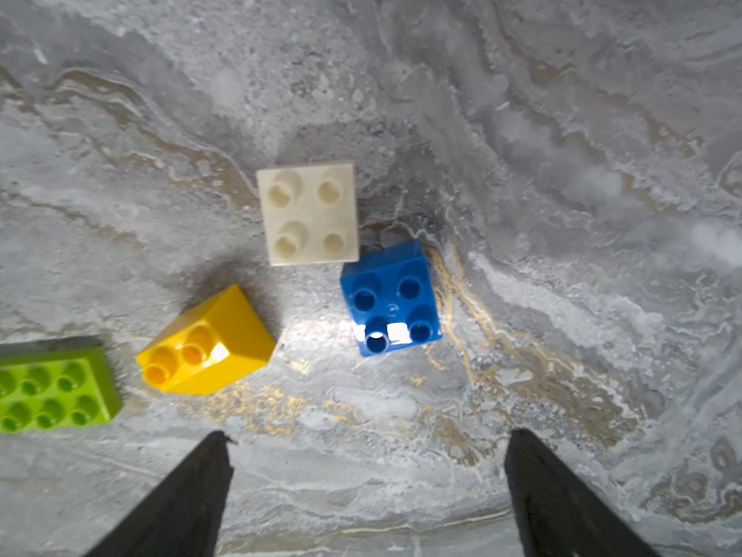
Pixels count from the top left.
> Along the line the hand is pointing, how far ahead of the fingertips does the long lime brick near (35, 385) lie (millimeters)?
Approx. 50 mm.
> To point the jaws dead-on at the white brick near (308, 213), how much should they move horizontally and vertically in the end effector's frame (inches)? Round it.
Left by 1 in and up by 2 in.
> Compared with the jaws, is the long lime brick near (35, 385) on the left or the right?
Left.
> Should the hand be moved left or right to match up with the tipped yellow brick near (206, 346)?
Left.
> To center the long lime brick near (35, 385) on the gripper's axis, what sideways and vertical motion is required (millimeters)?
Left by 149 mm and down by 30 mm.
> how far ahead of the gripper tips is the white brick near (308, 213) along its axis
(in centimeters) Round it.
Approx. 5 cm.
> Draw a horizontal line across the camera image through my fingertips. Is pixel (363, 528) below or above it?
Below.
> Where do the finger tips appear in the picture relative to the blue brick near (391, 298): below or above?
Below.
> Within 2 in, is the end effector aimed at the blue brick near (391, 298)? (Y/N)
Y.
